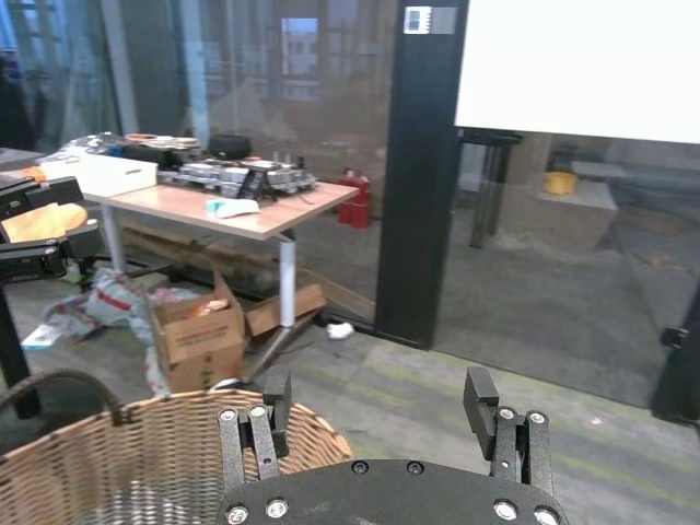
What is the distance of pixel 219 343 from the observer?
1.17 m

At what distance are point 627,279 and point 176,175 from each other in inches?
53.82

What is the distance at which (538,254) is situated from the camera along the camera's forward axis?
130.1 cm

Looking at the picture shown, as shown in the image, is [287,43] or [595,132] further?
[287,43]

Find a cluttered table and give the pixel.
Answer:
(219, 201)

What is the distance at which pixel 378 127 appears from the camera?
1.35 meters

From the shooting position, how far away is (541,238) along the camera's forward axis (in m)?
1.28

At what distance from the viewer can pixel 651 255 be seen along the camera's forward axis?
3.850 feet

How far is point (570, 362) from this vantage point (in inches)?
54.33

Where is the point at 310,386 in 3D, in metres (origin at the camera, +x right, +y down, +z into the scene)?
(-0.125, 0.381, 1.352)

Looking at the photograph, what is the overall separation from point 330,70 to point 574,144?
754 millimetres

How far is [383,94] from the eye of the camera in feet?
4.29

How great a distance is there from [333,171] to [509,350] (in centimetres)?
85.2

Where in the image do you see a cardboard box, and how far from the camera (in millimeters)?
[201, 338], 1136 millimeters

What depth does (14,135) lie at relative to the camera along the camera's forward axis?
2030 mm

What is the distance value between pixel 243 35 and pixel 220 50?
0.11 meters

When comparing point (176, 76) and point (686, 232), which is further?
point (176, 76)

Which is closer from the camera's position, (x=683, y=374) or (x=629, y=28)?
(x=629, y=28)

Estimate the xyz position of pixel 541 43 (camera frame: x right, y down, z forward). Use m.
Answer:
(0.491, -0.567, 1.094)
